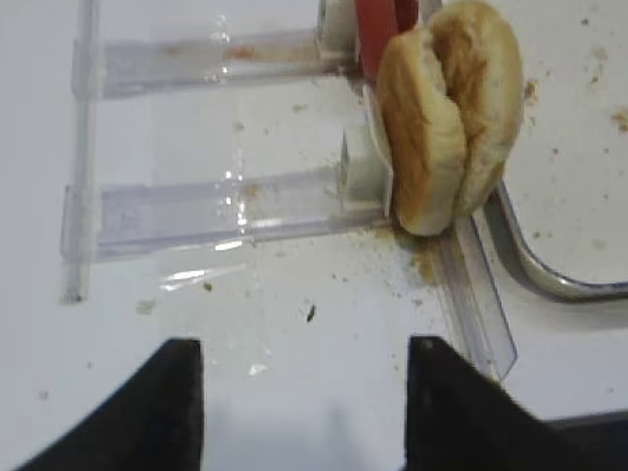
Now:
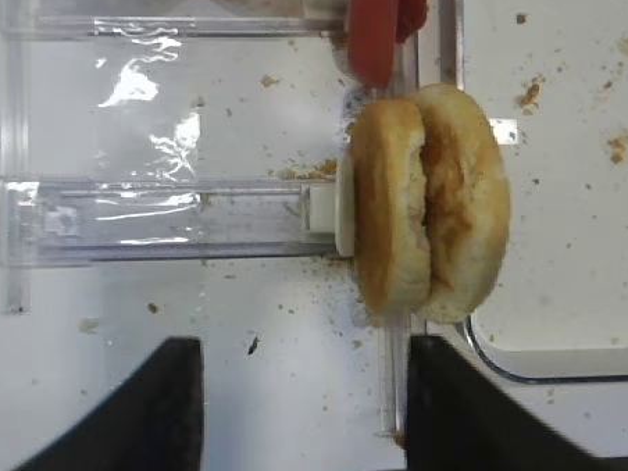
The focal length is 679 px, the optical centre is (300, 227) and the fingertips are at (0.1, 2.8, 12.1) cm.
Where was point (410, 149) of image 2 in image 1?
[422, 41]
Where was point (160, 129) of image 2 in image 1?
[207, 151]
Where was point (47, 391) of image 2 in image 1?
[100, 371]
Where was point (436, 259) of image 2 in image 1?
[466, 116]
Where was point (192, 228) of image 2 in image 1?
[241, 216]
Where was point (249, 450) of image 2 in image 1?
[320, 418]
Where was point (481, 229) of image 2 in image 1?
[494, 55]
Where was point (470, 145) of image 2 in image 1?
[468, 13]
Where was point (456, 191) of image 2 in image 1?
[467, 55]
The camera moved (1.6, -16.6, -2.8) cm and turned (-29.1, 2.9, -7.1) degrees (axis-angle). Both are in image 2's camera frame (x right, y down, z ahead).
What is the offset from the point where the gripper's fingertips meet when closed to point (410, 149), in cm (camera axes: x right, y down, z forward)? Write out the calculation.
Match in image 1: (422, 41)
Lens distortion: small
Corrected for the turn = (422, 41) rotated by (29.1, -2.9, 7.1) degrees = (477, -408)
Shift in y = -408 - 149 = -557 px
Pixels from centre = -408 - 227 = -635 px
Depth = (focal length * move down - pixels from centre * move ahead) / shift = (679 * (-16.6) - (-635) * (-2.8)) / (-557) = (-11271.4 - 1778) / (-557) = -13049.4 / (-557) = 23.4 cm
Right of the camera = (x - centre x) * depth / focal length = (410 - 300) * 23.4 / 679 = 3.8 cm
Down from the camera = (y - centre y) * depth / focal length = (149 - 227) * 23.4 / 679 = -2.7 cm
From the fingertips = (right, down, depth) - fingertips = (3.8, -2.7, 23.4) - (0.1, 2.8, 12.1) = (3.7, -5.5, 11.3) cm
Would the fingertips close on that exact spot? no
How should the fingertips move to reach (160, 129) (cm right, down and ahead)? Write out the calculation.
Match in image 1: (207, 151)
Lens distortion: small
Corrected for the turn = (207, 151) rotated by (29.1, -2.9, 7.1) degrees = (183, -277)
Shift in y = -277 - 129 = -406 px
Pixels from centre = -277 - 227 = -504 px
Depth = (focal length * move down - pixels from centre * move ahead) / shift = (679 * (-16.6) - (-504) * (-2.8)) / (-406) = (-11271.4 - 1411.2) / (-406) = -12682.6 / (-406) = 31.2 cm
Right of the camera = (x - centre x) * depth / focal length = (160 - 300) * 31.2 / 679 = -6.4 cm
Down from the camera = (y - centre y) * depth / focal length = (129 - 227) * 31.2 / 679 = -4.5 cm
From the fingertips = (right, down, depth) - fingertips = (-6.4, -4.5, 31.2) - (0.1, 2.8, 12.1) = (-6.5, -7.3, 19.1) cm
Would the fingertips close on that exact spot? no
